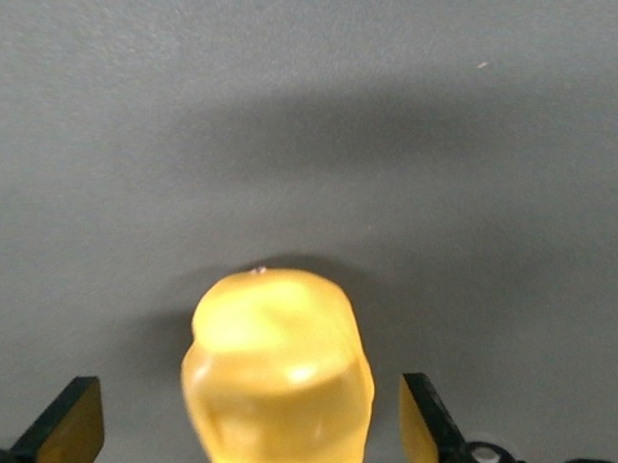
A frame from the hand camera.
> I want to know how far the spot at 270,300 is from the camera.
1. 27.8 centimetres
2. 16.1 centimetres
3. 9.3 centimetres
2. 16.1 centimetres
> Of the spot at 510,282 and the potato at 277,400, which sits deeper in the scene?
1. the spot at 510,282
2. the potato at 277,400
1. the spot at 510,282
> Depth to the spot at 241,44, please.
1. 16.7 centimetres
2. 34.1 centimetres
1. 16.7 centimetres
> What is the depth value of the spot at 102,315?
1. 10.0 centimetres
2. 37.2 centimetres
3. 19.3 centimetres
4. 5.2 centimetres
3. 19.3 centimetres
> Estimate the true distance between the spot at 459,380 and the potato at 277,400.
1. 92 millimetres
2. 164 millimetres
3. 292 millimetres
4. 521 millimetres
1. 92 millimetres
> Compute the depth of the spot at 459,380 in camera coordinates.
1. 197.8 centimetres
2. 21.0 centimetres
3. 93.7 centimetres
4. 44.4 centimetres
2. 21.0 centimetres
